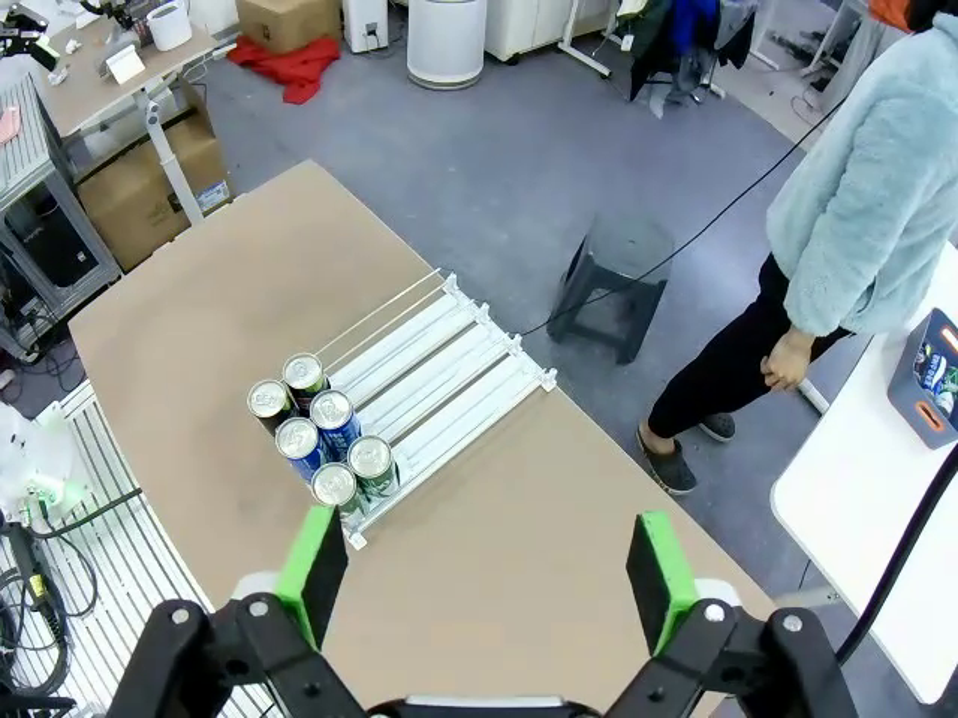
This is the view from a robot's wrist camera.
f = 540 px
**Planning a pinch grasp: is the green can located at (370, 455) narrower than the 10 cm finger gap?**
Yes

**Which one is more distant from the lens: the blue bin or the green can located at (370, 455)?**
blue bin

